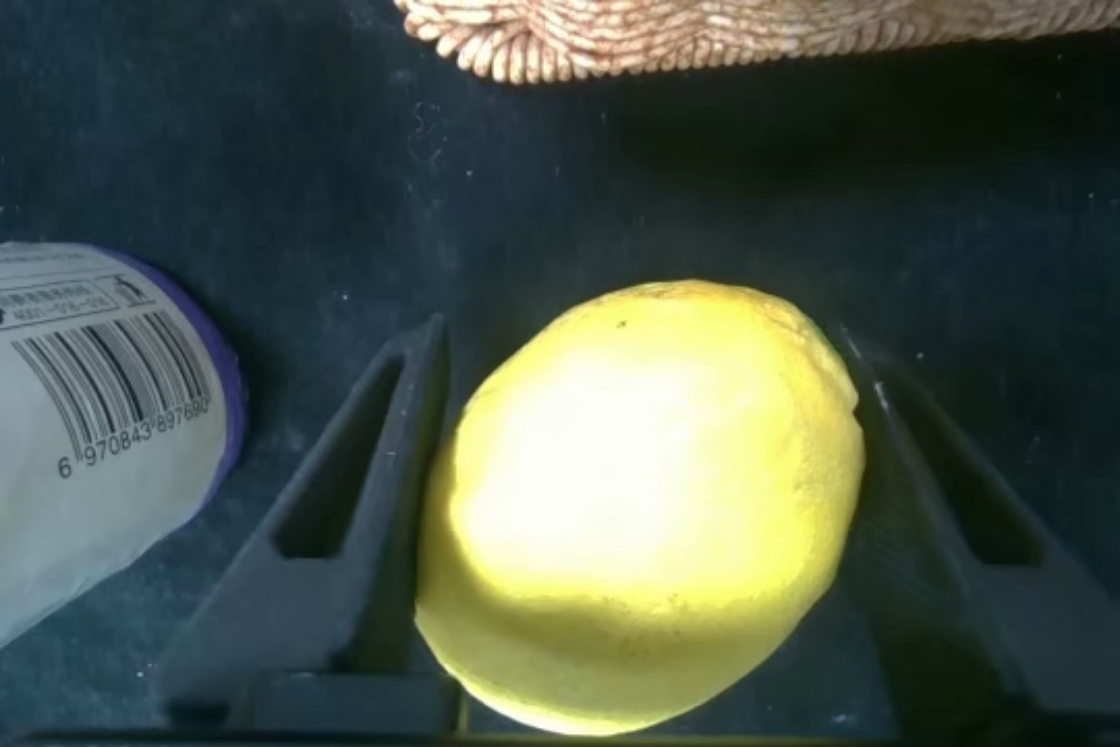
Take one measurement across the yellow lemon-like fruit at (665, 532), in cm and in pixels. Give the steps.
True size ≈ 5.4 cm
Edge pixels: (499, 367), (777, 644)
Apparent size = sqrt((777 - 499)^2 + (644 - 367)^2) = 392 px
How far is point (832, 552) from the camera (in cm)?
9.2
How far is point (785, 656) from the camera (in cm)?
15.0
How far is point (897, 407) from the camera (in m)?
0.099
